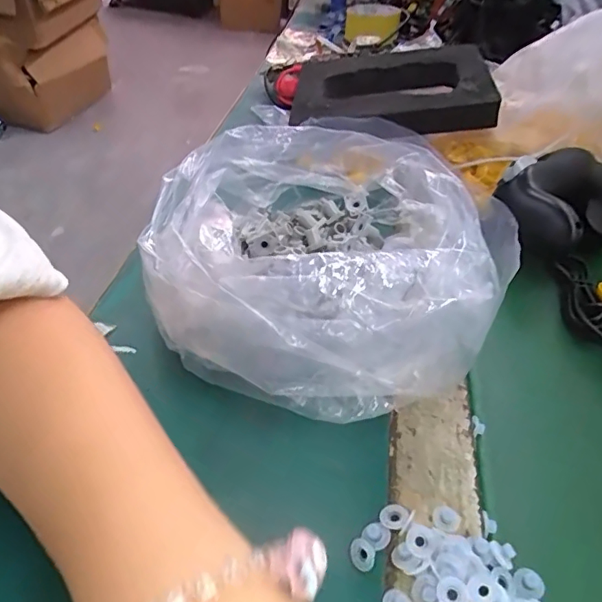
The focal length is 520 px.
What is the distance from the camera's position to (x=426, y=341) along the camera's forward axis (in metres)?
0.253

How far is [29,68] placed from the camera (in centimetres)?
206.8

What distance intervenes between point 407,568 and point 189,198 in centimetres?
23.2

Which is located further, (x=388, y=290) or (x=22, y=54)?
(x=22, y=54)

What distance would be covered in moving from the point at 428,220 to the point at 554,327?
0.134m

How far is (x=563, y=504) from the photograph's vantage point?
32.1 centimetres

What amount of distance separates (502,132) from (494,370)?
0.219 metres

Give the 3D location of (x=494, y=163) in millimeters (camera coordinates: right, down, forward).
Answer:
(174, -123, 468)

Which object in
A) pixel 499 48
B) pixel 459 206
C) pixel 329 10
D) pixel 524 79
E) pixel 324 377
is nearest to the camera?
pixel 324 377

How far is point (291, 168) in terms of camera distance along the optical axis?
391mm

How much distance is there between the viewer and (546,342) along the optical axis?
381 millimetres

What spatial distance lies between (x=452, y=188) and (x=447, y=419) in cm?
13.7

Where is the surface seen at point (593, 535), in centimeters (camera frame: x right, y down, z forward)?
(17.4, 13.9, 30.3)

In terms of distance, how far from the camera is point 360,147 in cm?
39.8

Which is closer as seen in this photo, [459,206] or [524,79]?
[459,206]

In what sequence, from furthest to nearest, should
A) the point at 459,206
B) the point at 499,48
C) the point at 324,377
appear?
the point at 499,48, the point at 459,206, the point at 324,377

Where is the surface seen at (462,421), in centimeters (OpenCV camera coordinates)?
(9.3, 6.9, 29.5)

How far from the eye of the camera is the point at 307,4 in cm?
104.0

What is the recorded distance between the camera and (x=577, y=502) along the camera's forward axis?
1.042ft

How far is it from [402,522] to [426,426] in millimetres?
65

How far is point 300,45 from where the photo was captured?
2.748ft

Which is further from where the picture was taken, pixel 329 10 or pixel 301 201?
pixel 329 10

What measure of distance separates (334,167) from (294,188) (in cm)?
3.6
